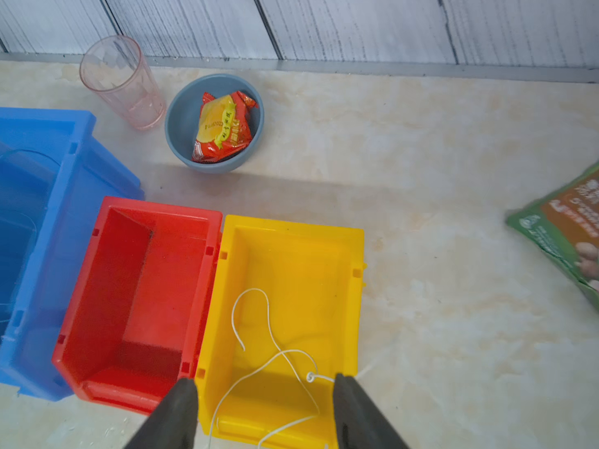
the grey-blue bowl near (176,134) L/R of the fingertips - Left
fingertip-to-red-and-yellow snack packet near (223,127) displacement - Left by 5.1 cm; up by 4.2 cm; forward by 25.6 cm
the grey-blue bowl near (176,134) ahead of fingertips along the tool axis - 27.4 cm
